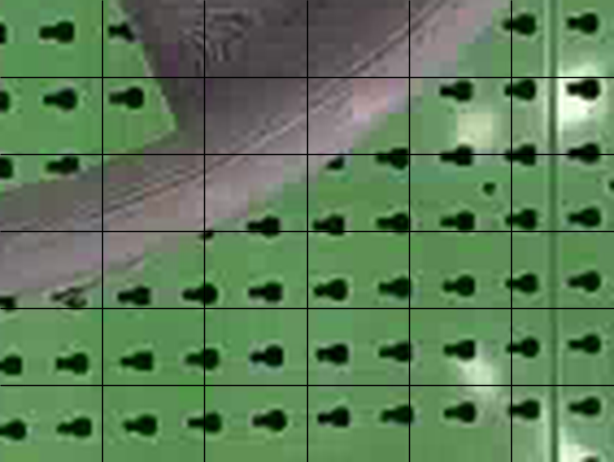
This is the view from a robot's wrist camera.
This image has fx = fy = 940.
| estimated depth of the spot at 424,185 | 72.4cm |
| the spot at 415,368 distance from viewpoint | 72.6cm |
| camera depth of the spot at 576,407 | 73.3cm |
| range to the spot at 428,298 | 72.5cm |
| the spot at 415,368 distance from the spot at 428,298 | 5.5cm |
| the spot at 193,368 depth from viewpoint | 71.7cm |
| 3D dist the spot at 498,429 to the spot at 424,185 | 19.9cm |
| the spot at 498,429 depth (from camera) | 73.0cm |
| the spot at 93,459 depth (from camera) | 71.4cm |
